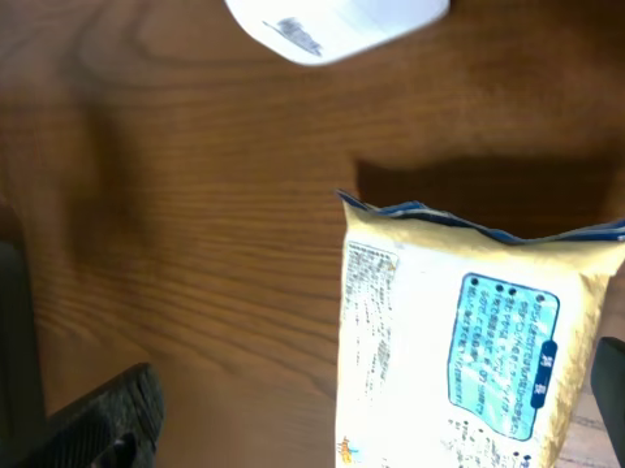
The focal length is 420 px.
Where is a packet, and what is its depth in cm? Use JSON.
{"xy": [473, 299], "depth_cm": 15.2}
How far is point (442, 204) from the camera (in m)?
0.206
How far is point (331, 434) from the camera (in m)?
0.258
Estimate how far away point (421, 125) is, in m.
0.206
